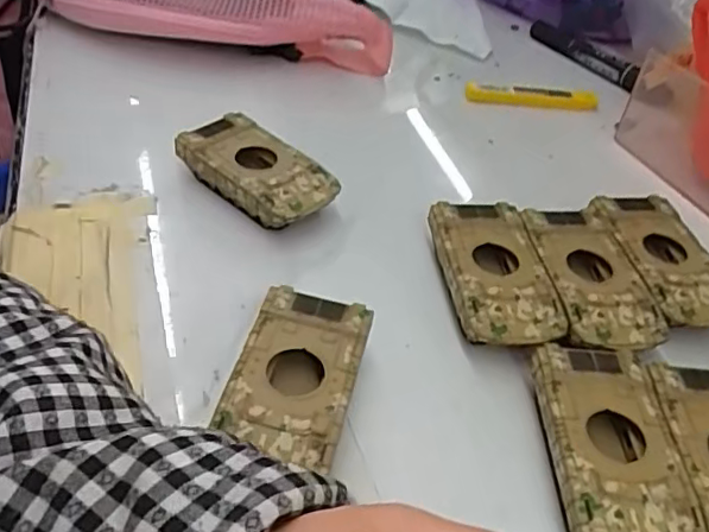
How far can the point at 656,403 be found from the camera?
293mm

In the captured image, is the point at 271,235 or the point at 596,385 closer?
the point at 596,385

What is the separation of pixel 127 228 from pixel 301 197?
0.315 feet

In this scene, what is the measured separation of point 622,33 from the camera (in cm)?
61.0

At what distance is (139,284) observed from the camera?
0.337m

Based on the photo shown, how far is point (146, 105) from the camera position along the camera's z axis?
22.01 inches

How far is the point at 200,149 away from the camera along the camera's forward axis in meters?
0.384

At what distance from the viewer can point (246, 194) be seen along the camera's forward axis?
36.8 cm

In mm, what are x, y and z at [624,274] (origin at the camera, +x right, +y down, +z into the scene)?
(140, 5, 352)

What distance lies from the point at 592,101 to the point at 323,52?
0.214 meters

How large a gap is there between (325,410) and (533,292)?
128 mm

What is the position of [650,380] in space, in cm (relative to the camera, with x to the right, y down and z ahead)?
(13.1, 5.1, 30.1)

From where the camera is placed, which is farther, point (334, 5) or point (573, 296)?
point (334, 5)

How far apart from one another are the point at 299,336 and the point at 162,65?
335 millimetres

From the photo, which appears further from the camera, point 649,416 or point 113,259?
point 113,259

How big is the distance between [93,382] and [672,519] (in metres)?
0.215

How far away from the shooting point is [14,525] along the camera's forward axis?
15.4 centimetres

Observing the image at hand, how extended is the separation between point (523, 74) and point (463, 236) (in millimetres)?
267

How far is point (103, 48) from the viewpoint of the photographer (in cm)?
52.5

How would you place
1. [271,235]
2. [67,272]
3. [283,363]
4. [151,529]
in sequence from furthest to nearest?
[271,235] > [67,272] > [283,363] > [151,529]

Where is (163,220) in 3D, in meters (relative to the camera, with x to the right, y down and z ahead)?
(-0.107, -0.026, 0.372)

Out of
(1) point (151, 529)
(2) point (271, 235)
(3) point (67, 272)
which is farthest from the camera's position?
(2) point (271, 235)

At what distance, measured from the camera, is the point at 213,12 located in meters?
0.471
